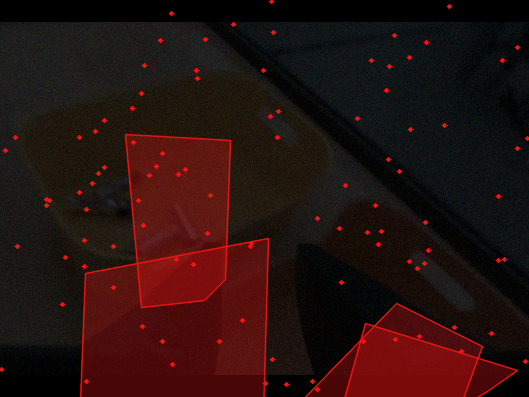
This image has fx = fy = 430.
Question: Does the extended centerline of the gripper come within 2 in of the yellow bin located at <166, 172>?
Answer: No.

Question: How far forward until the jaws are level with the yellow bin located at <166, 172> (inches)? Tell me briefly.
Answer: Approximately 10.4 in.

